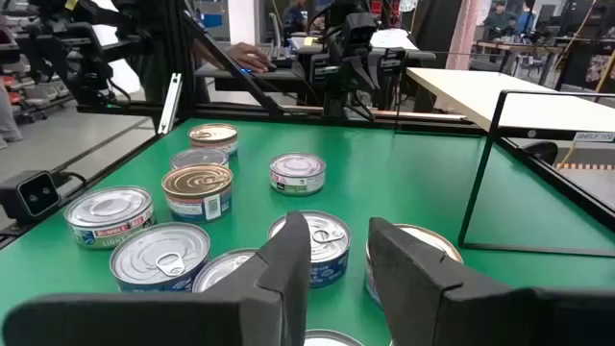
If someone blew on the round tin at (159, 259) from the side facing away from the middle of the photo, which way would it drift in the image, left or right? right
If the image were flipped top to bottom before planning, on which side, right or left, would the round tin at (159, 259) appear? left
